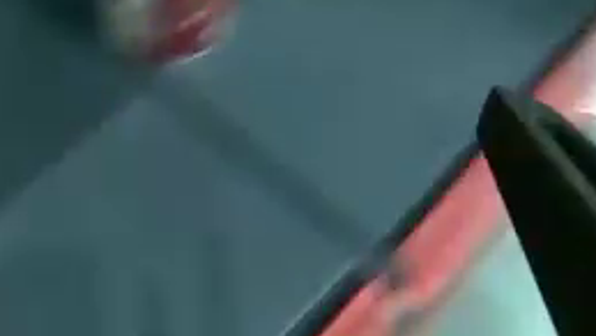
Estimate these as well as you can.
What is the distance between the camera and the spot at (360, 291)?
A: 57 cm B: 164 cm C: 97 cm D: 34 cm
D
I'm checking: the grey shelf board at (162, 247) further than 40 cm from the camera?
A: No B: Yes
A
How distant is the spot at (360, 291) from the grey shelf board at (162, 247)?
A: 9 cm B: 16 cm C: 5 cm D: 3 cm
A
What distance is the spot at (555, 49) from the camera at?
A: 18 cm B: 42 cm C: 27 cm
B
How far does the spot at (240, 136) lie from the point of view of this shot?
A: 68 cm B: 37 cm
B
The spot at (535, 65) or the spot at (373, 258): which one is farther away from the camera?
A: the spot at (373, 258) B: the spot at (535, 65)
B
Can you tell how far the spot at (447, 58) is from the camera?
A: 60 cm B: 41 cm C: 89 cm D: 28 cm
B
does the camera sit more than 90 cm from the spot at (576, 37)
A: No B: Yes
A
